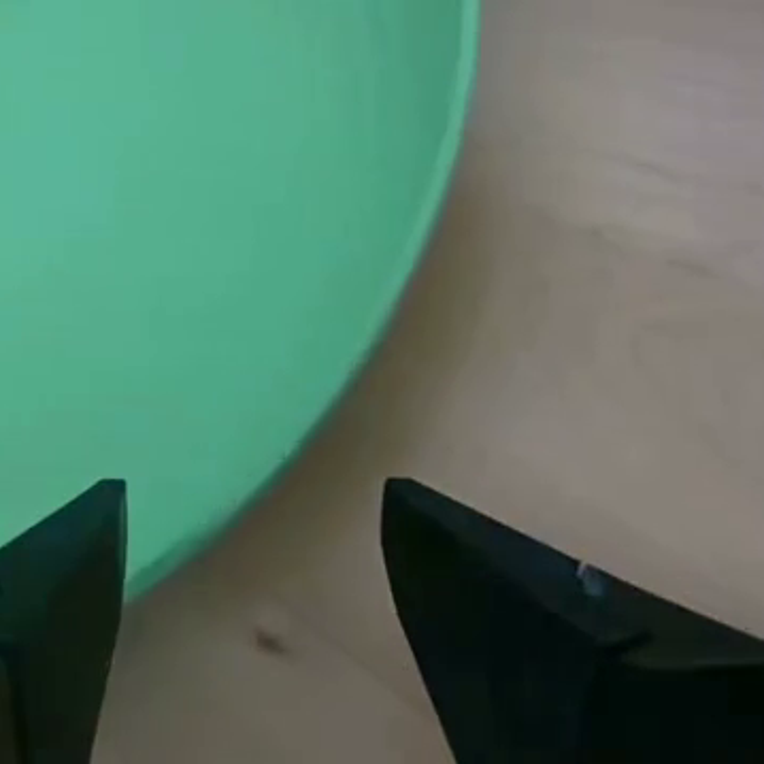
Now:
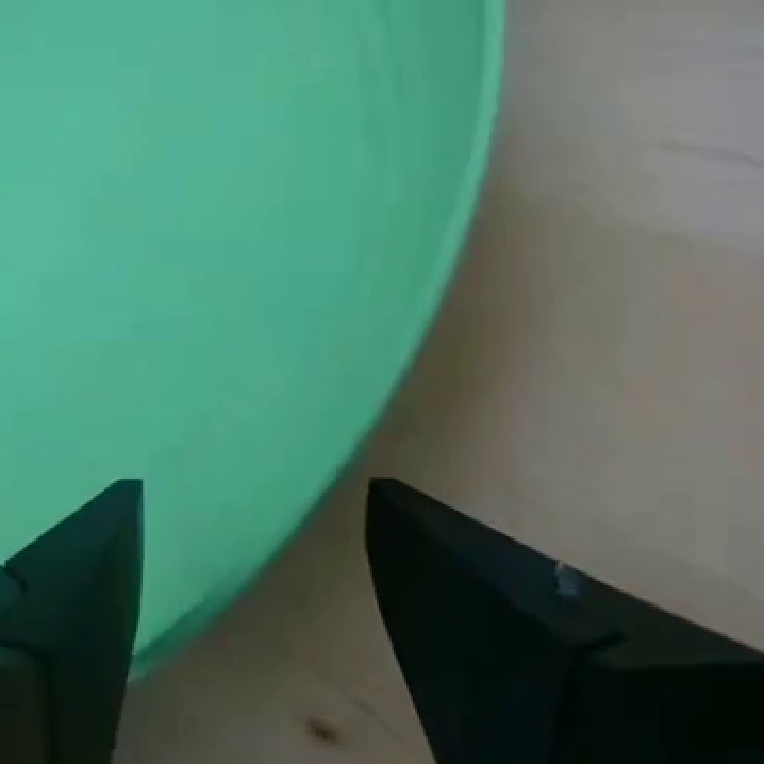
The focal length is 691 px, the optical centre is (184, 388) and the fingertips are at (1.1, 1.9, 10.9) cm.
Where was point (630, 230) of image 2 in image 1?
[574, 232]
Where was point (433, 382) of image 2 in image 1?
[394, 356]
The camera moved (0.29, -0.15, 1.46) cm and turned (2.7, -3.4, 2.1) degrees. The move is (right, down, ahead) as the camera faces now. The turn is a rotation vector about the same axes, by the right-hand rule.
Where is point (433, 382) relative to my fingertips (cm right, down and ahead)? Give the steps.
Same point in image 1: (394, 356)
Lens distortion: small
Without the rotation = (394, 356) rotated by (-2.7, 3.4, -2.1) degrees = (439, 380)
Parallax in x = 439 - 433 = 6 px, too small to triangulate
Estimated depth ≈ 10.7 cm
Right of the camera = (x - centre x) · depth / focal length = (433 - 184) · 10.7 / 691 = 3.9 cm
Down from the camera = (y - centre y) · depth / focal length = (382 - 388) · 10.7 / 691 = -0.1 cm
From the fingertips = (right, down, depth) - fingertips = (3.9, -0.1, 10.7) - (1.1, 1.9, 10.9) = (2.8, -2.0, -0.2) cm
Between the fingers? no
